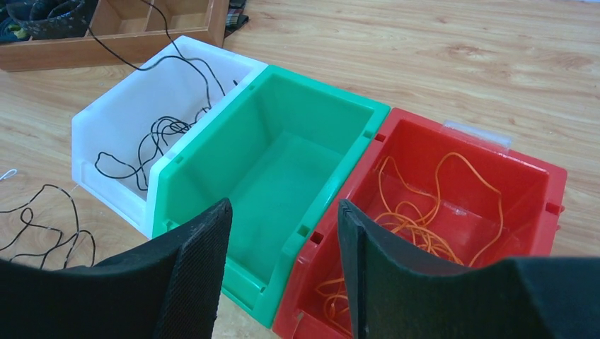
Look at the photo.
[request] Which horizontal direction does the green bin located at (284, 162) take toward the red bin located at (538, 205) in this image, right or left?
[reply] right
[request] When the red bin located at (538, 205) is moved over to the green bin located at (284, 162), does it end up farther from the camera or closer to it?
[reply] farther
